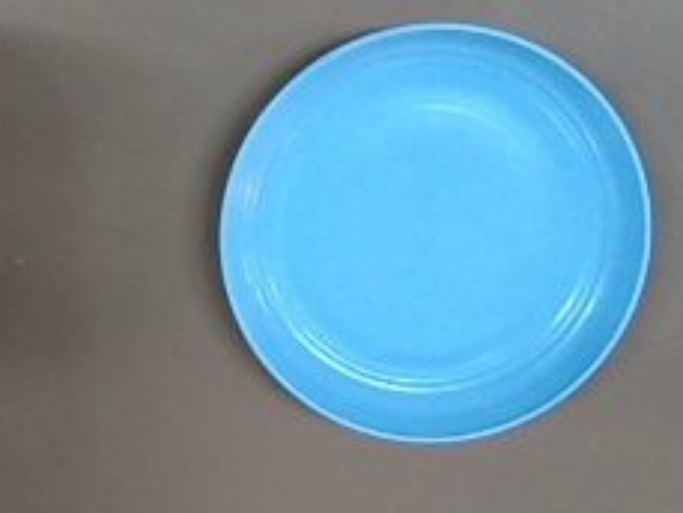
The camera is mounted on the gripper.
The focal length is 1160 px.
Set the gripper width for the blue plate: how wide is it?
Maybe 197 mm.
